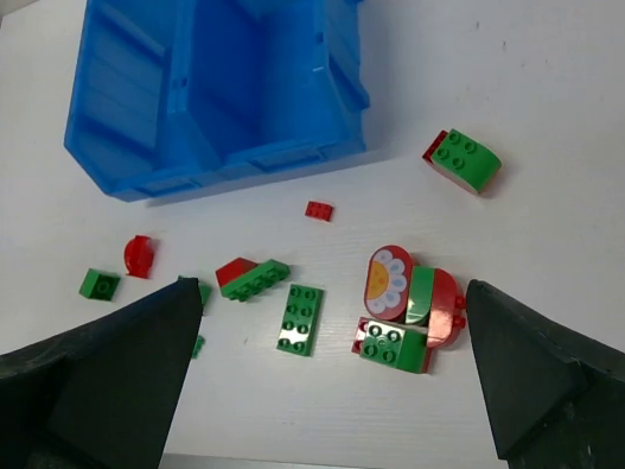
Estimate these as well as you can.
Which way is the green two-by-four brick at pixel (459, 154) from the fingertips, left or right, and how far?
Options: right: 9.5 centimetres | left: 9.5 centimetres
right: 9.5 centimetres
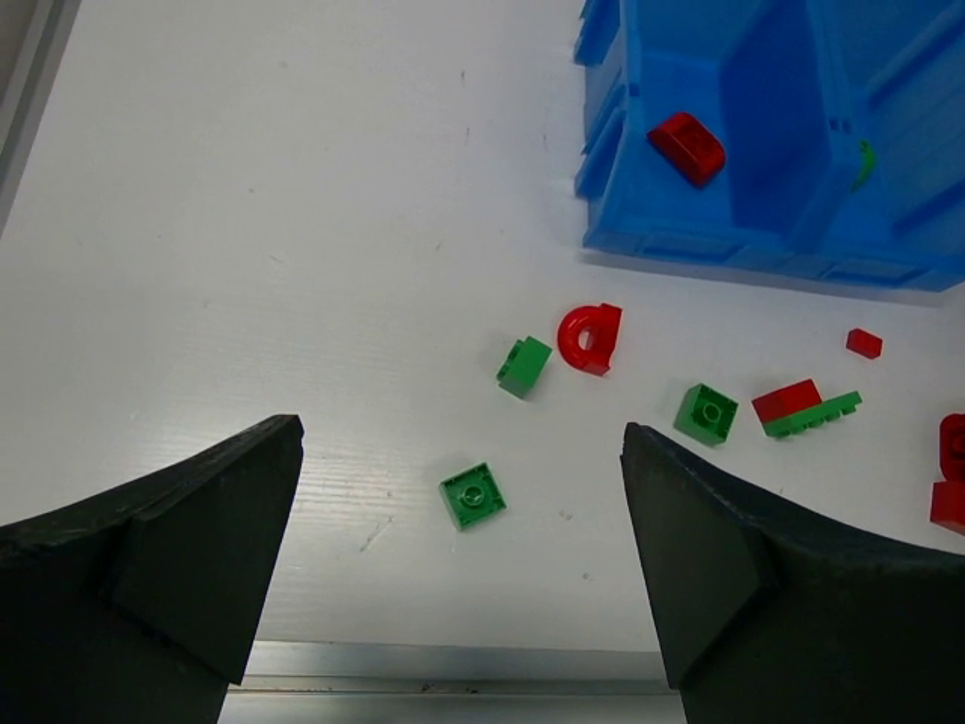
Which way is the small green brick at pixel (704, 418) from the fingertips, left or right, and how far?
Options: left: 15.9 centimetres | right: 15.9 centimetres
right: 15.9 centimetres
